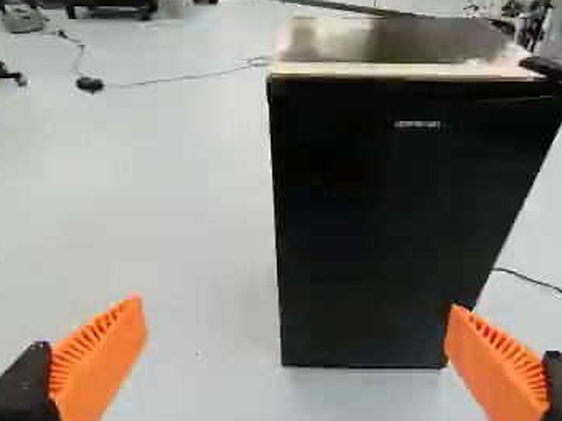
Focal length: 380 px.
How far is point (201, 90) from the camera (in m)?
2.561
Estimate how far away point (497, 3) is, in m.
2.607
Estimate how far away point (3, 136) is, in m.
2.054
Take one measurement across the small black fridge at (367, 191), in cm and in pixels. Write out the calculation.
True size ~ 44.1 cm
Edges: (274, 191), (527, 191)
Size in the image = 527 - 274 = 253 px
